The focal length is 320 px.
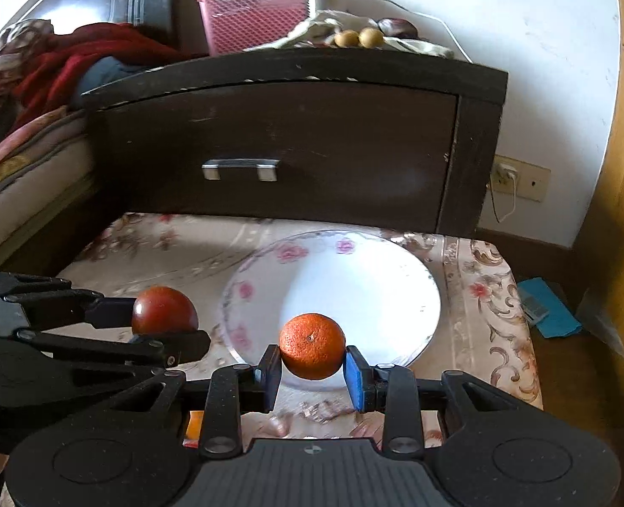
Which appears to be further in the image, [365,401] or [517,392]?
[517,392]

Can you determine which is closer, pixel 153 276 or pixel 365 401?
pixel 365 401

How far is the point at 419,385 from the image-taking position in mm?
85

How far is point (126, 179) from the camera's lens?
0.409 m

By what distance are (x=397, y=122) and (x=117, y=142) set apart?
38.1cm

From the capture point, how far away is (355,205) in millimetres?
350

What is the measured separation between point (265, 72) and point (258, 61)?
0.014 meters

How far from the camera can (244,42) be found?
0.455m

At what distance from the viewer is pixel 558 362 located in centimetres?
49.8

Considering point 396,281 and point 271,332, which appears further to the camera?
point 396,281

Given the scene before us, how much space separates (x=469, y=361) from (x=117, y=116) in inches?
20.06

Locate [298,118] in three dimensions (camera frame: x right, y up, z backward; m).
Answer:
(-0.015, 0.142, -0.308)

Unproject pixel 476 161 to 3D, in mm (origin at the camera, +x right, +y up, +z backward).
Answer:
(168, 98, -280)

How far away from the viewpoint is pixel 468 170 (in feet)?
0.948

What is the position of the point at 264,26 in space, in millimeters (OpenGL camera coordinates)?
(-81, 391, -430)

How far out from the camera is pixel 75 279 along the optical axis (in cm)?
33.8

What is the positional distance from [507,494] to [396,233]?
1.078ft

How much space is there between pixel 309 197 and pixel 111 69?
16.15 inches

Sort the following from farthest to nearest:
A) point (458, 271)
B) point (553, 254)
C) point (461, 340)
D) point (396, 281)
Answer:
point (553, 254) > point (458, 271) > point (396, 281) > point (461, 340)

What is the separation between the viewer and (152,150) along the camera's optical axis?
1.217 feet

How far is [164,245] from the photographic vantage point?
386 millimetres

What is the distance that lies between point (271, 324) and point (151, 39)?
1.940 feet

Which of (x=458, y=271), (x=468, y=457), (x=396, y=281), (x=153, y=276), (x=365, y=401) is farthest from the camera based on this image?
(x=153, y=276)
